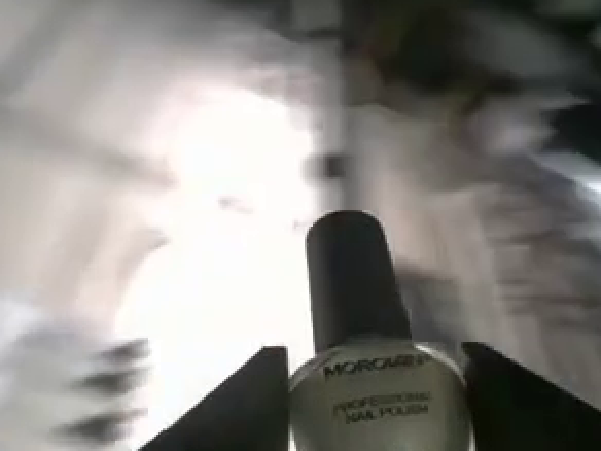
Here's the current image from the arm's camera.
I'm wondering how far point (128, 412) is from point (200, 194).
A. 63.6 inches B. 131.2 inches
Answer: A
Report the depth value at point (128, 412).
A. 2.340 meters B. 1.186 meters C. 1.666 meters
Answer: C
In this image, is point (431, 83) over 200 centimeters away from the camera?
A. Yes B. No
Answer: A
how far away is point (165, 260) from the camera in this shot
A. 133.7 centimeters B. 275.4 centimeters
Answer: B
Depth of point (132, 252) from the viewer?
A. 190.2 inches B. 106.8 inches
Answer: B
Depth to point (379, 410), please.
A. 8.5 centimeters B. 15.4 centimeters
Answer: A
